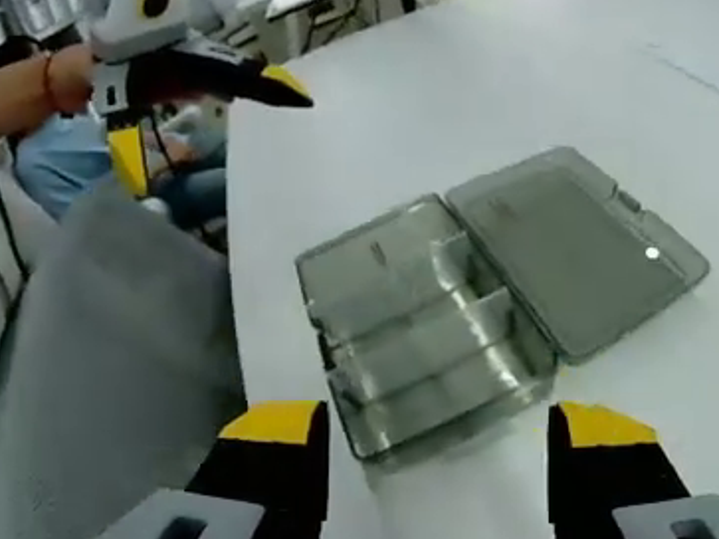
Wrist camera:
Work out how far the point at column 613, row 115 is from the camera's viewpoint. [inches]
13.7 in.
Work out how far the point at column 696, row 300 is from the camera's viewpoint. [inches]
8.3 in.
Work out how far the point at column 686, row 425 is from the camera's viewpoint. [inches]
6.8 in.
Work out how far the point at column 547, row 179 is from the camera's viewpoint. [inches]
11.6 in.
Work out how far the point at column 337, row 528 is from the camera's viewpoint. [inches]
8.5 in.
